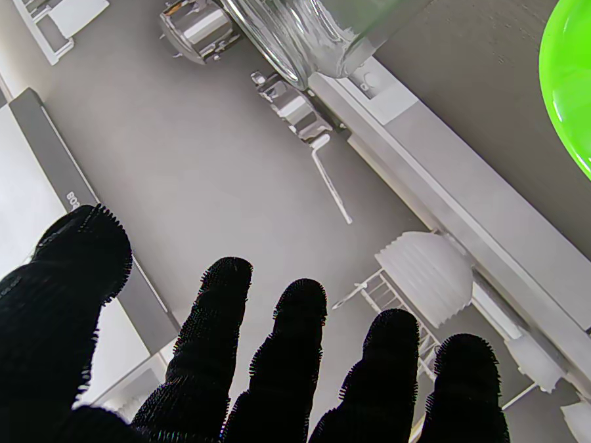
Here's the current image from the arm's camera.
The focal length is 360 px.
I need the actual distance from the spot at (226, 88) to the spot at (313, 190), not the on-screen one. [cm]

21 centimeters

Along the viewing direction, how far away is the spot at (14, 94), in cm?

57 centimeters

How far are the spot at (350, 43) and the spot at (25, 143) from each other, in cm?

58 centimeters

